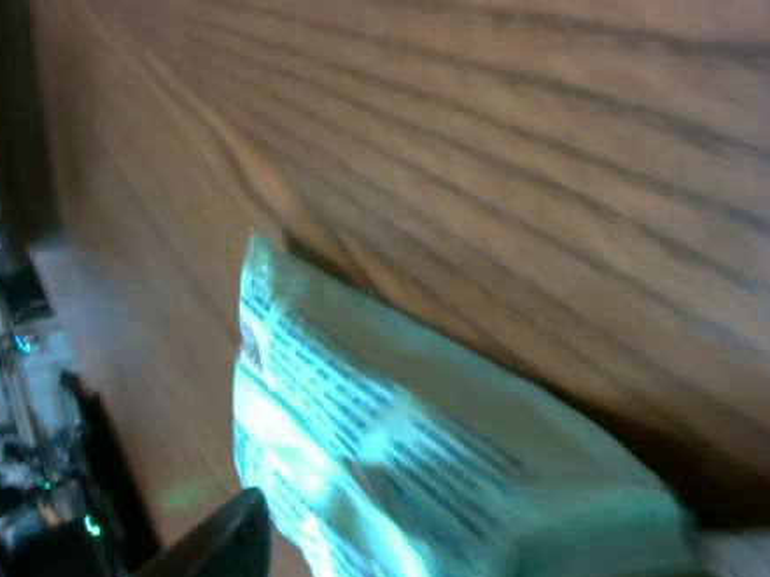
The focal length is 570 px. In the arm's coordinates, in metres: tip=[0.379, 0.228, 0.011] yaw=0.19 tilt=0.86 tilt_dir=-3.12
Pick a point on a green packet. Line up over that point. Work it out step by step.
Green packet: at (469, 509)
Where the gripper would land: (415, 520)
Offset right in the picture ≈ 0.014 m
Offset up in the picture ≈ 0.011 m
Picture right, in the arm's axes = (cos(yaw), sin(yaw)) = (cos(0.19), sin(0.19)) = (0.982, 0.189)
Picture up, in the arm's axes = (-sin(yaw), cos(yaw)) = (-0.189, 0.982)
Move = offset right × picture right + offset up × picture up = 0.014 × (0.982, 0.189) + 0.011 × (-0.189, 0.982) = (0.012, 0.013) m
New position = tip + move = (0.379, 0.228) + (0.012, 0.013) = (0.391, 0.241) m
Length of the move = √(0.012² + 0.013²) = 0.018 m
Already lined up (within 0.02 m)? 0.018 < 0.02, so yes
